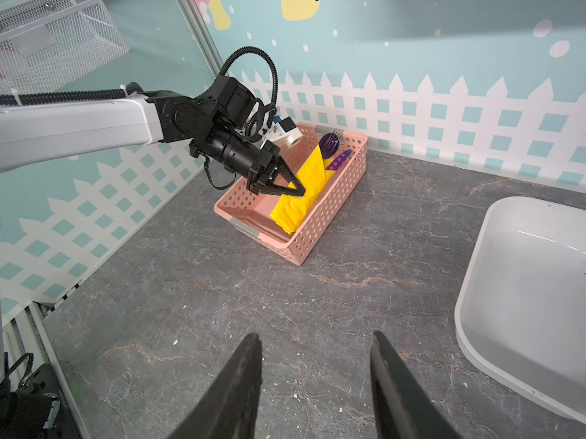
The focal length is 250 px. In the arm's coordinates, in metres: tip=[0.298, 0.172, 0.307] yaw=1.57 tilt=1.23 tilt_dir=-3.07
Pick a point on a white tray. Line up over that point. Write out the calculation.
White tray: pixel (556, 317)
Where the gripper would land: (366, 423)
Gap right in the picture ≈ 0.263 m
Gap up in the picture ≈ 0.092 m
Picture right, in the arm's axes = (cos(yaw), sin(yaw)) = (cos(1.57), sin(1.57)) = (0.001, 1.000)
Picture up, in the arm's axes = (-sin(yaw), cos(yaw)) = (-1.000, 0.001)
Move = gap right · picture right + gap up · picture up = 0.263 · (0.001, 1.000) + 0.092 · (-1.000, 0.001) = (-0.092, 0.263) m
New position = tip + move = (0.298, 0.172) + (-0.092, 0.263) = (0.206, 0.435) m
Distance to move = √((-0.092)² + 0.263²) = 0.279 m
Already lined up (within 0.02 m)? 0.279 ≥ 0.02, so no
